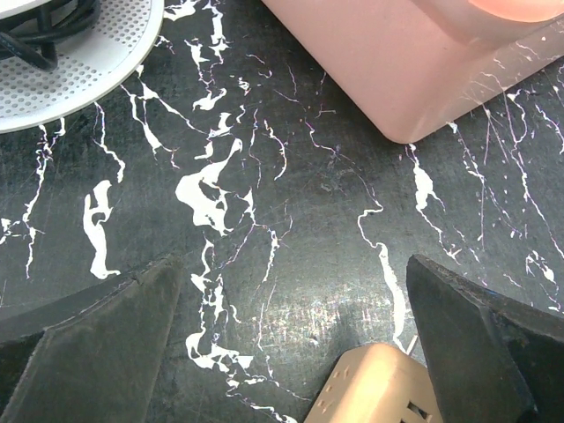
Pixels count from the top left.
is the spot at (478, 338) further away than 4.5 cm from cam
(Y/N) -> Y
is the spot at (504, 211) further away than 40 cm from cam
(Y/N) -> N
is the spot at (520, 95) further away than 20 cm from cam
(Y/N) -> Y
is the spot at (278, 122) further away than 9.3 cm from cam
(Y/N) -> Y
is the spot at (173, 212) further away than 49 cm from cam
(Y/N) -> N
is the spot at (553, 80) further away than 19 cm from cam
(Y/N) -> Y
